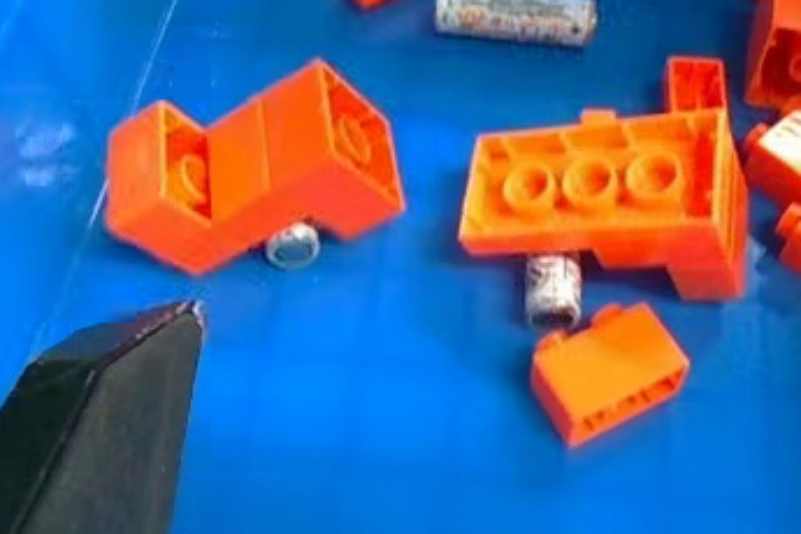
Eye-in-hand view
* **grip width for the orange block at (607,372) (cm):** 2.2
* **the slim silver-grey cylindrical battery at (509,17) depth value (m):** 0.258
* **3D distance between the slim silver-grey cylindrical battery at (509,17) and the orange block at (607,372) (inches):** 4.5
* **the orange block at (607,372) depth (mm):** 198
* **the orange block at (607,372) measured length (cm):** 3.2
